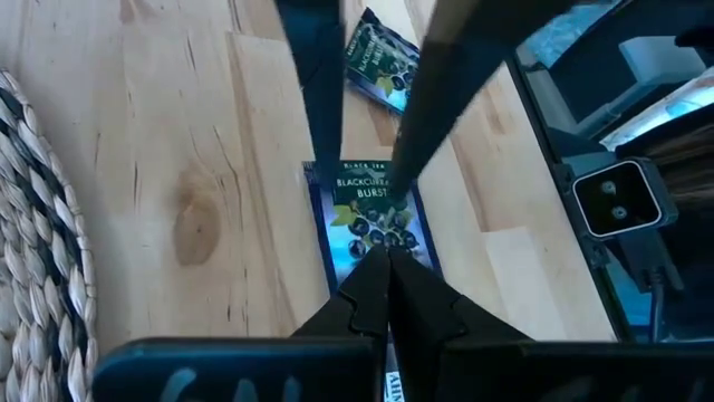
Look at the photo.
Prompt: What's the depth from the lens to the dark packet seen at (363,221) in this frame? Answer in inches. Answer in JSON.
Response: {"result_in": 6.8}

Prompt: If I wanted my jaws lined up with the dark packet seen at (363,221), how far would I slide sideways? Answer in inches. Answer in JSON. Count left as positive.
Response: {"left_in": 0.3}

